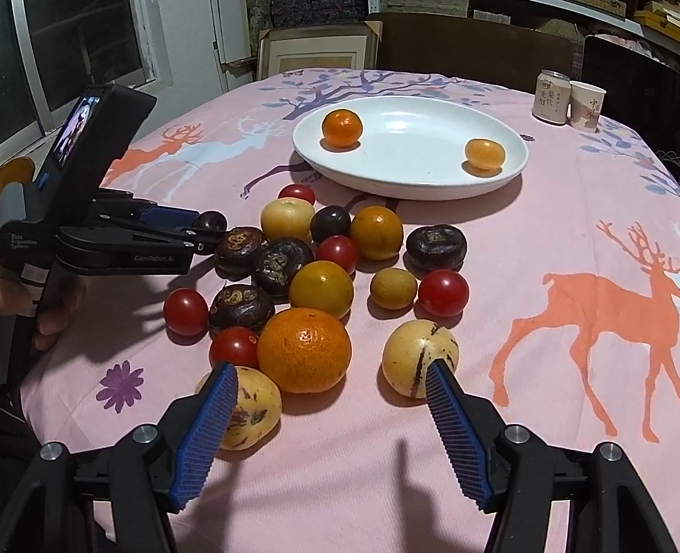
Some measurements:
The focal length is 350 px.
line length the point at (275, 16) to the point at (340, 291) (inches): 77.1
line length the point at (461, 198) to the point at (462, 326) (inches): 5.0
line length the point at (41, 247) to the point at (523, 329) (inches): 11.3
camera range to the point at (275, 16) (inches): 58.5
